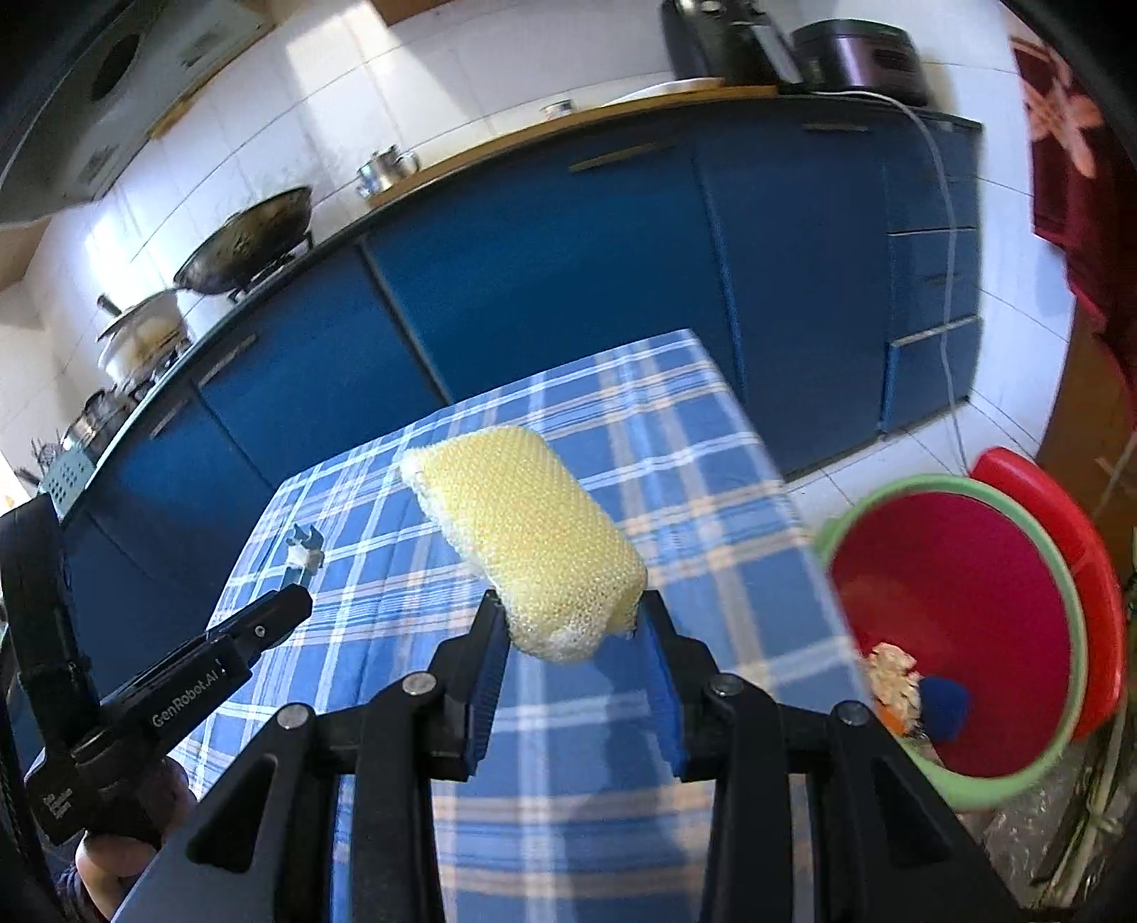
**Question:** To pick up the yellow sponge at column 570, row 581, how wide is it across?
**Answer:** 4.1 centimeters

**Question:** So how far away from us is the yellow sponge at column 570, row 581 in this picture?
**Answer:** 11.6 centimeters

